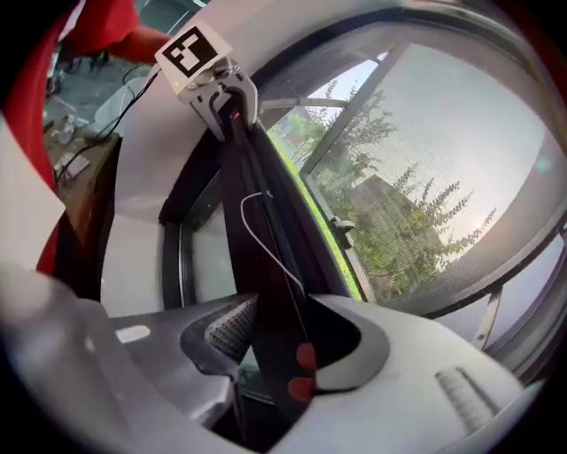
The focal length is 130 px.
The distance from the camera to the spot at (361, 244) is 40 cm.
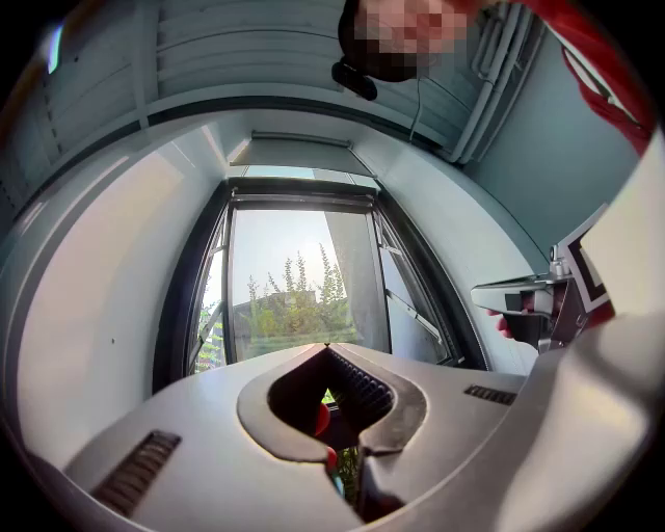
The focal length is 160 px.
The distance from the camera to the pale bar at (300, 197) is 65 cm.
